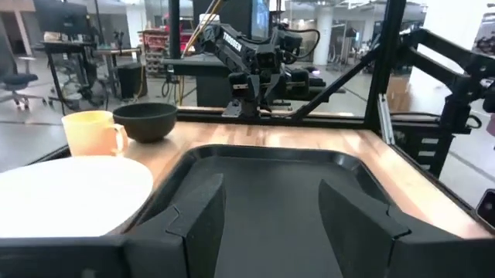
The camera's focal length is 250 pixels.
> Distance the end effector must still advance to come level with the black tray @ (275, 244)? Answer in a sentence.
The approach depth from the fingertips to the black tray @ (275, 244) is about 17.8 centimeters.
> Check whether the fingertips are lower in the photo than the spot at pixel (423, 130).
Yes.
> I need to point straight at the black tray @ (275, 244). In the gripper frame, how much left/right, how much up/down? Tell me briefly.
Shift 2.5 centimeters right and 19.6 centimeters down.
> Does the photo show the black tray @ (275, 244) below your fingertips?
Yes.
